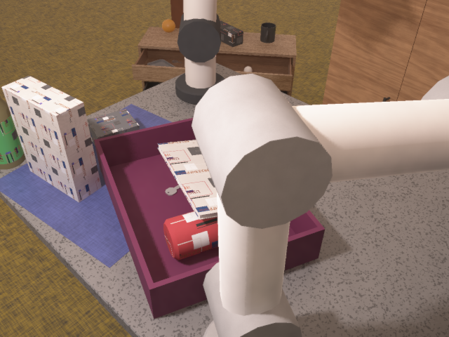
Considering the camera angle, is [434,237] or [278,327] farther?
[434,237]

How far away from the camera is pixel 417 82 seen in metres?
1.498

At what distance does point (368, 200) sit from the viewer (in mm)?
897

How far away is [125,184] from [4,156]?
26.5cm

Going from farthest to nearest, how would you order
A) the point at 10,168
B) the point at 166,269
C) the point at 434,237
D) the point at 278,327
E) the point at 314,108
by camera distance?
the point at 10,168, the point at 434,237, the point at 166,269, the point at 278,327, the point at 314,108

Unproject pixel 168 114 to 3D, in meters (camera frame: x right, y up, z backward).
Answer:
(-0.143, 0.140, -1.137)

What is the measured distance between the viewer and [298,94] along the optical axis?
2896mm

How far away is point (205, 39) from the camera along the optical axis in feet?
3.507

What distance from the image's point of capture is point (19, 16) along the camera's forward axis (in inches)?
152.57

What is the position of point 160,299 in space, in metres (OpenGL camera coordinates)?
(-0.096, -0.195, -0.659)

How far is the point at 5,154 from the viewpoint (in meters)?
0.933

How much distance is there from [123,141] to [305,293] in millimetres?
484

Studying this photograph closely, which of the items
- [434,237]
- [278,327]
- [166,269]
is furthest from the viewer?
[434,237]

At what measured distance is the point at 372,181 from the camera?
0.943m

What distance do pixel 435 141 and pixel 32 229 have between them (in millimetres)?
721

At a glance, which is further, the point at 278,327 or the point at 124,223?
the point at 124,223

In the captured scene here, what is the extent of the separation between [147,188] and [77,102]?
0.227m

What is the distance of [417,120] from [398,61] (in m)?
1.232

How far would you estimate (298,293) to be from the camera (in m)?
0.723

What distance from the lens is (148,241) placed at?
31.48 inches

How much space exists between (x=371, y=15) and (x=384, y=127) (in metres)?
1.297

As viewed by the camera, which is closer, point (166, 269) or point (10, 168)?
point (166, 269)

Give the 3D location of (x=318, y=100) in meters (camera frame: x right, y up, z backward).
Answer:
(0.601, 0.434, -2.838)
